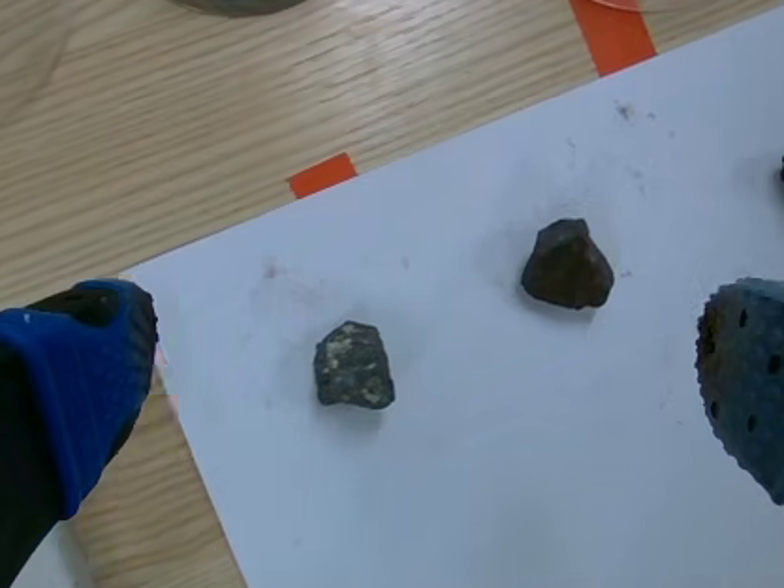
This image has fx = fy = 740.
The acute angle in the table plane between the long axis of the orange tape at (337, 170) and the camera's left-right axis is 27°.
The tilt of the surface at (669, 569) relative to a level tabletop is 1°.
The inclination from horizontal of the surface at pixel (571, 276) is 39°.
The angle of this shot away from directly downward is 6°.
